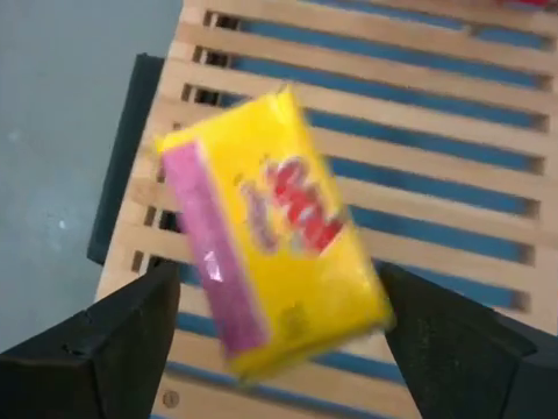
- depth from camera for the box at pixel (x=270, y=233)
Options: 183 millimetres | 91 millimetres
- 91 millimetres
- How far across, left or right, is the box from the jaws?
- 4 millimetres left
